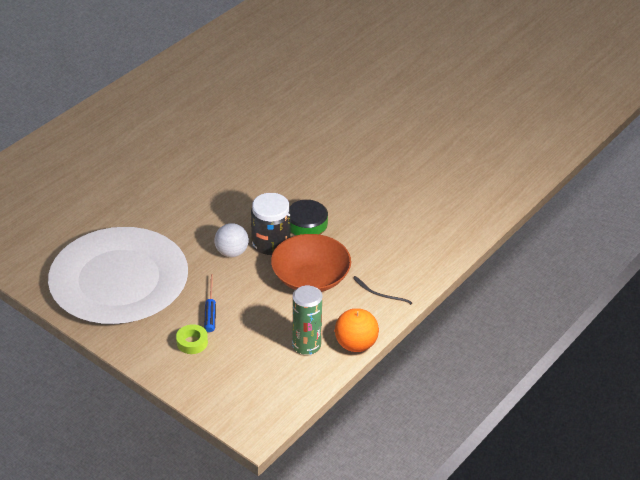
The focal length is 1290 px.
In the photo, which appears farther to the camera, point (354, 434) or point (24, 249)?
point (354, 434)

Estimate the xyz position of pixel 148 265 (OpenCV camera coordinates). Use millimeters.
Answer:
(-335, 50, 2528)

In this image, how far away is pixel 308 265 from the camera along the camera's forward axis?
2.54 metres

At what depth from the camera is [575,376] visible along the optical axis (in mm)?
2198

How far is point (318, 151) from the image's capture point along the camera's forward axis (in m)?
2.80

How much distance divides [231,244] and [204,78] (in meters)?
0.62

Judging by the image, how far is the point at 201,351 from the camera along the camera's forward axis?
93.25 inches

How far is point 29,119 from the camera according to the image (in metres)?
4.25

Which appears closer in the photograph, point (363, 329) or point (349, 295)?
point (363, 329)

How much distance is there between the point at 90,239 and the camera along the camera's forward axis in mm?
2568

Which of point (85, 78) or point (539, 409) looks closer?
point (539, 409)

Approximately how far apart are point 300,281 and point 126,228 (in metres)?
0.38

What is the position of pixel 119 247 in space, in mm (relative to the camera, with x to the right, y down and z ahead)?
(-397, 15, 2562)

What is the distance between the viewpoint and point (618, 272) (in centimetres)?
376.7

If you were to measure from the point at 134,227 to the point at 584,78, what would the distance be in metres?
1.13

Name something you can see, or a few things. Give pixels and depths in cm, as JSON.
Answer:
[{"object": "jar", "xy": [270, 222], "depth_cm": 249.9}, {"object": "can", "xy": [308, 217], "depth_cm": 259.3}]

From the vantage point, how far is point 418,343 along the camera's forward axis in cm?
354.7

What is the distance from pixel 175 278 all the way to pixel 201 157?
1.263ft
